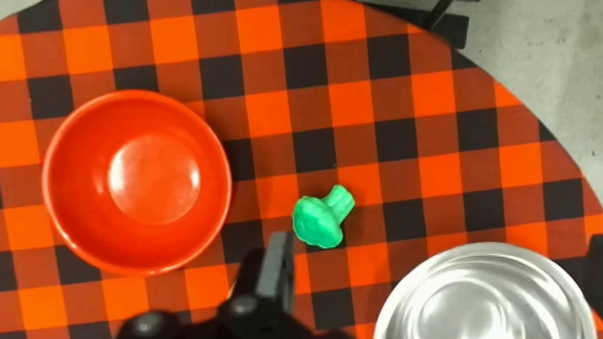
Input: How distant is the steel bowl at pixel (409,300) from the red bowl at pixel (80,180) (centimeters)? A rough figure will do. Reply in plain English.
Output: The steel bowl at pixel (409,300) lies at a distance from the red bowl at pixel (80,180) of about 32 cm.
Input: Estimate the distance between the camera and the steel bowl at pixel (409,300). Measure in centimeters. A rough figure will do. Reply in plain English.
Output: Seen from the camera, the steel bowl at pixel (409,300) lies at a depth of 47 cm.
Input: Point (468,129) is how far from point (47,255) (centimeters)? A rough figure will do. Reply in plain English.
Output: Going straight from point (47,255) to point (468,129) covers 43 cm.
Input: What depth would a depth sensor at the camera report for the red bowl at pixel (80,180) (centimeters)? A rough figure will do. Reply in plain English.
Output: The depth at the red bowl at pixel (80,180) is 50 cm.
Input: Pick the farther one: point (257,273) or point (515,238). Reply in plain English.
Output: Measured from the camera, the farther of point (257,273) and point (515,238) is point (515,238).
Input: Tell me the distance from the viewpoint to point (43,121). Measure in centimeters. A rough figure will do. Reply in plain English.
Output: As far as I can tell, point (43,121) is 52 cm from the camera.
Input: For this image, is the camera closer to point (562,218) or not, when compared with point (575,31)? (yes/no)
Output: Yes.
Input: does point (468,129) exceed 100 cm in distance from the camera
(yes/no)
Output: No.
